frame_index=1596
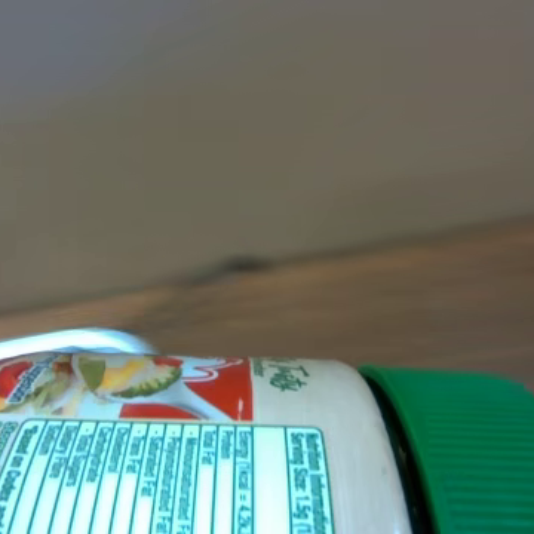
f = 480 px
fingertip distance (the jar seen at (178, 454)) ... 4 centimetres
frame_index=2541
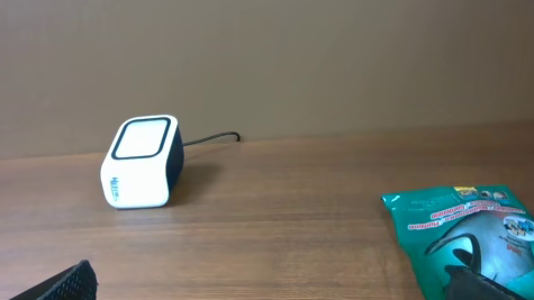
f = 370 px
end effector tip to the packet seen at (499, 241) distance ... 31 centimetres
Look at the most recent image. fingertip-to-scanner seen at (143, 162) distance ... 41 centimetres
